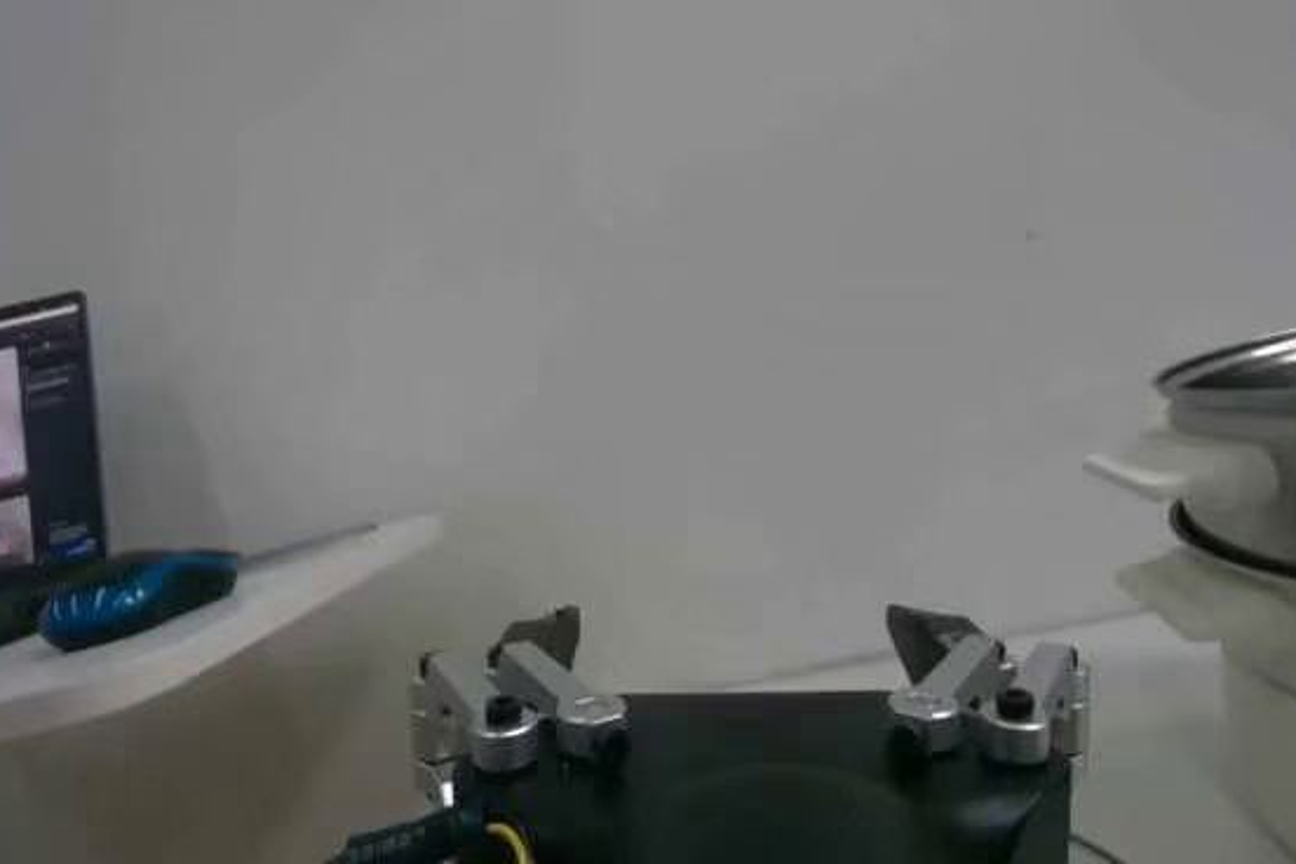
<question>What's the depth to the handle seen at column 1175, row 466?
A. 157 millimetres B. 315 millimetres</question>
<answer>B</answer>
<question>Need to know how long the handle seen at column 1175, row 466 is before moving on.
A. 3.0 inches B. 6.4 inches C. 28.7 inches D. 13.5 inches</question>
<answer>A</answer>
